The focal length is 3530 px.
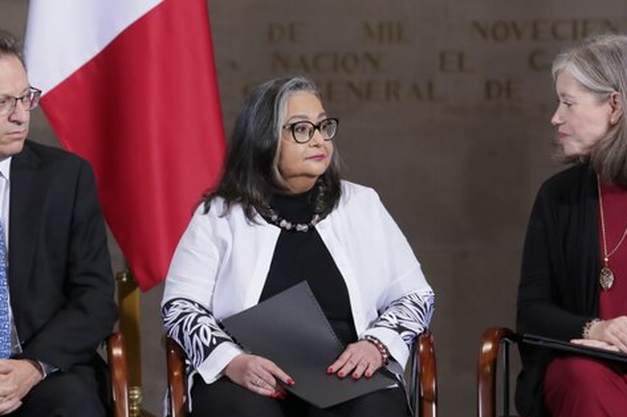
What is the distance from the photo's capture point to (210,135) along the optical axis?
35.7ft

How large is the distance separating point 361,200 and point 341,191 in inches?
2.4

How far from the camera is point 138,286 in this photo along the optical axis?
35.7 ft

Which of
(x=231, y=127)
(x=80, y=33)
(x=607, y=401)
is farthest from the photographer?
(x=231, y=127)

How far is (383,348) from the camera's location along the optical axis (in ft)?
29.5

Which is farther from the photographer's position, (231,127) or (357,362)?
(231,127)

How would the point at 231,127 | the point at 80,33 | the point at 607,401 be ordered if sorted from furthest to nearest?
the point at 231,127, the point at 80,33, the point at 607,401

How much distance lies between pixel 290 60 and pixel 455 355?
53.6 inches

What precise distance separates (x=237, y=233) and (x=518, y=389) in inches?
34.3

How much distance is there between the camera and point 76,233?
928 centimetres

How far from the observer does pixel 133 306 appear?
1097 cm

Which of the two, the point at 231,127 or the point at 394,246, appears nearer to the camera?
the point at 394,246

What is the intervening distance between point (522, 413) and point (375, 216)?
0.81 metres

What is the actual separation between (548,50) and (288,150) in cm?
489

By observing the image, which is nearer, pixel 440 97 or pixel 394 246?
pixel 394 246

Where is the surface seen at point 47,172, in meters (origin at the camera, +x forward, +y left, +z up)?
(9.29, 0.70, 0.09)

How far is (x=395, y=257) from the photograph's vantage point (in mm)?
9510

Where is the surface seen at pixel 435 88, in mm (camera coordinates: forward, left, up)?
(14173, -489, 484)

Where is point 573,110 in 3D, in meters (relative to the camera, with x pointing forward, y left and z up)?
(9.42, -0.69, 0.26)

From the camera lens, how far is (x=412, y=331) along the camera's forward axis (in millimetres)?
9128

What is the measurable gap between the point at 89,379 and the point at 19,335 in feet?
0.91

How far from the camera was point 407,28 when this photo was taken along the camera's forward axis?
14148 mm

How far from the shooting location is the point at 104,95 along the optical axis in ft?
35.5
